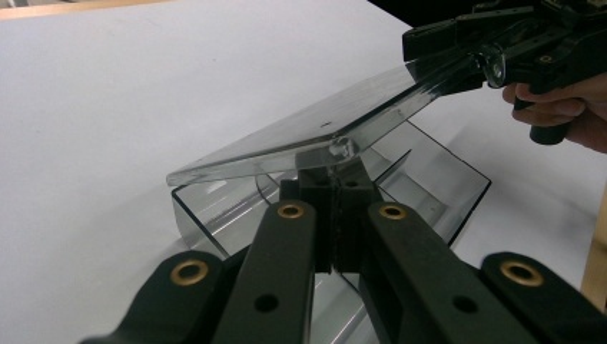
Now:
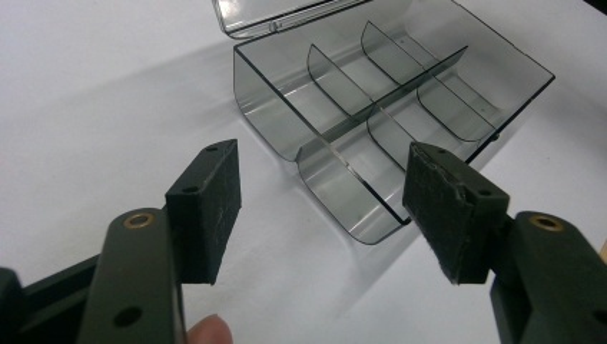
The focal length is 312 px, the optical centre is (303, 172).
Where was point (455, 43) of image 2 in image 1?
[400, 146]
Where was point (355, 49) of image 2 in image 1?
hidden
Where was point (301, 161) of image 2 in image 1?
hidden
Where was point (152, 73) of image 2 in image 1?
[93, 207]
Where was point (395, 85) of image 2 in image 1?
hidden
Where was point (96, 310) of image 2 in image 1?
on the gripper
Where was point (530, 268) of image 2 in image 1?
on the gripper
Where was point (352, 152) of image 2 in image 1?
hidden
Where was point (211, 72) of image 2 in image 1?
[157, 198]
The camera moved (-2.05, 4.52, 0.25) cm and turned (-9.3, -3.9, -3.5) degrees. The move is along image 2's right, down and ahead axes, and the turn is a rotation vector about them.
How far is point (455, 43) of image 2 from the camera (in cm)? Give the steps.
In image 1: (400, 146)
Lens distortion: small
Without the rotation = (400, 146) rotated by (9.3, 3.9, 3.5) degrees = (430, 100)
Shift in y = 100 - 43 = 57 px
Pixels from centre = 100 - 172 = -72 px
Depth = (focal length * move down - pixels from centre * move ahead) / shift = (312 * 4.52 - (-72) * 0.25) / 57 = (1410.24 - (-18)) / 57 = 1428.24 / 57 = 25.1 cm
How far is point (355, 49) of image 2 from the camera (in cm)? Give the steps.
In image 1: hidden, so can't triangulate
Depth by eye: about 25.0 cm
